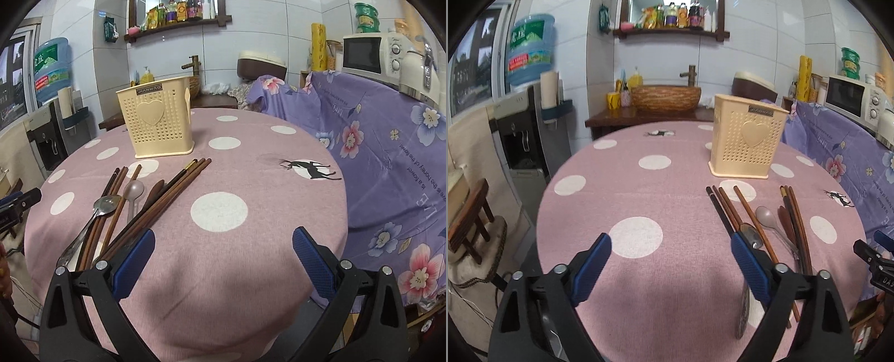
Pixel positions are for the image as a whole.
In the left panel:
Estimate the true distance between the metal spoon at x=106, y=203 and the round pink dotted table at x=251, y=178. Report lengths in centimeters. Number only. Answer: 23
Is the metal spoon at x=106, y=203 or is the cream perforated utensil holder at x=157, y=124 the farther one from the camera? Answer: cream perforated utensil holder
the depth at the round pink dotted table at x=251, y=178 in centimeters? Number only. Answer: 26
